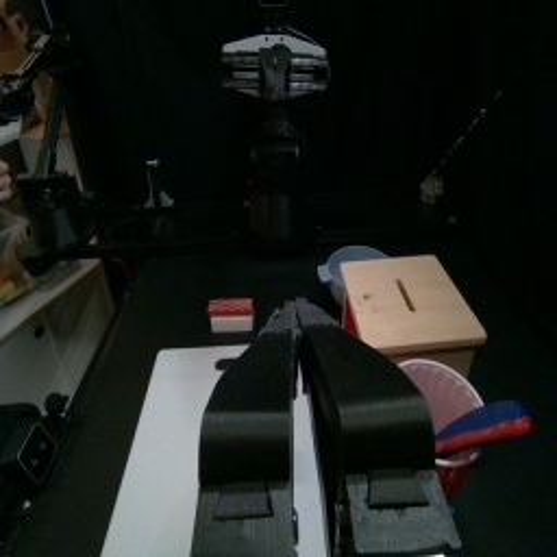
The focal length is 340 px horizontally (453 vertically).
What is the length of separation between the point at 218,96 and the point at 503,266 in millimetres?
710

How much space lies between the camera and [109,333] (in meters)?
0.578

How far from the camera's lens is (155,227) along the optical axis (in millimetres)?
836

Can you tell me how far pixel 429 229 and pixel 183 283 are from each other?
1.841 feet

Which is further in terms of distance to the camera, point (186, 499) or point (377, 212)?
point (377, 212)

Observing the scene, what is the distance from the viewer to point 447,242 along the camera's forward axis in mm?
786

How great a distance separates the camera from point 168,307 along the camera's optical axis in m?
0.625

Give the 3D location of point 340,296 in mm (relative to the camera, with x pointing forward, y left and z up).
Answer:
(588, -103, -23)

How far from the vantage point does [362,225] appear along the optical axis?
0.836m

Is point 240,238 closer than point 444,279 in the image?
No

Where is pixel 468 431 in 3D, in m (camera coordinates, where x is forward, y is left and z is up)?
(0.283, -0.158, -0.096)

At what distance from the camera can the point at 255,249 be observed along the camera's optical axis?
753 millimetres

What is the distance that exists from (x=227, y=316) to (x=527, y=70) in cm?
62.8

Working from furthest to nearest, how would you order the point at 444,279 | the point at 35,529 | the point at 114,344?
the point at 114,344
the point at 444,279
the point at 35,529

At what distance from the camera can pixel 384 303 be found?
1.491 feet

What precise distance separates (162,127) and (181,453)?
2.173ft

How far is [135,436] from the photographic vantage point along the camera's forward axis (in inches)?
17.32

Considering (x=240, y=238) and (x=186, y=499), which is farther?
(x=240, y=238)

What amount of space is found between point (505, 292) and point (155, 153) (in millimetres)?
846

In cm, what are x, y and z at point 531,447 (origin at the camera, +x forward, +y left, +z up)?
(42.9, -32.0, -16.0)

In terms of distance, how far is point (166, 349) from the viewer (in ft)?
1.802

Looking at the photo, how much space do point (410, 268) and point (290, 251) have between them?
0.290 m

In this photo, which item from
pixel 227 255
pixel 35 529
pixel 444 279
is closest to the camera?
pixel 35 529
